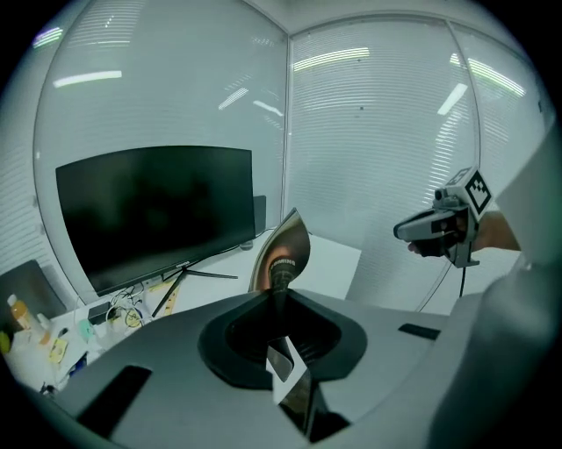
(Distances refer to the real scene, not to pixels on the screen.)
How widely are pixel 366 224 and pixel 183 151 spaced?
89.1cm

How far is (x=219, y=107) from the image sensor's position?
0.447 m

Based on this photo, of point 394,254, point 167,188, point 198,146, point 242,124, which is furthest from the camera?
point 394,254

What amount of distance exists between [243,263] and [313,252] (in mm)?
362

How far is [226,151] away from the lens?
38.3cm

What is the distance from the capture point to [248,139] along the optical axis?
0.628 metres

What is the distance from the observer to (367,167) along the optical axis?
61.0 centimetres

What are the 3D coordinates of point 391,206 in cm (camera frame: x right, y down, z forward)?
(59.6, -10.0, 58.7)

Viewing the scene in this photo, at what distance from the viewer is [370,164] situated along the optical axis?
1.962 feet

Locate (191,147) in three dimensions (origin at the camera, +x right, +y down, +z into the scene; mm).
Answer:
(-250, -220, 303)

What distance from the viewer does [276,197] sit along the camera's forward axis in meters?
0.927

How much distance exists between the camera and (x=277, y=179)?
2.924 ft

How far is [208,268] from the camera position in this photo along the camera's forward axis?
1.661ft

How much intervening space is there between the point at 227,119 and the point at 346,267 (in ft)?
2.922

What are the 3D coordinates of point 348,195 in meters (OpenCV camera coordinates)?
(0.399, -0.171, 0.720)

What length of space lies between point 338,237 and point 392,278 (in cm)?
44.6

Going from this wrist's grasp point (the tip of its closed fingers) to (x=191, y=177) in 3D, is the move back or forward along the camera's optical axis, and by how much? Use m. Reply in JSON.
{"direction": "forward", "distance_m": 0.218}

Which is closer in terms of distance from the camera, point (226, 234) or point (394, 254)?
point (226, 234)

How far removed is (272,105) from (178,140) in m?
0.620

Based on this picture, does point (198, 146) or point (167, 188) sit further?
point (198, 146)

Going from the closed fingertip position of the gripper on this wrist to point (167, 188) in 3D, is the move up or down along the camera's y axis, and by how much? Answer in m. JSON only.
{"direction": "up", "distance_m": 0.151}

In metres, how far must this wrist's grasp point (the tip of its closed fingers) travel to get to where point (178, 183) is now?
0.387

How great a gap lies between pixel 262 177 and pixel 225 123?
36.9 cm

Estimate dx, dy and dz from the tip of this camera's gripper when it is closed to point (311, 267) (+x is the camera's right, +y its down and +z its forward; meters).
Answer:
(0.130, 0.135, 0.457)

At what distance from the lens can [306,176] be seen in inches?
33.55

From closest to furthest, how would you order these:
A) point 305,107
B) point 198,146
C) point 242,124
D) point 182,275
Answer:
point 198,146 → point 182,275 → point 242,124 → point 305,107

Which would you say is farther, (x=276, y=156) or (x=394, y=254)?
(x=276, y=156)
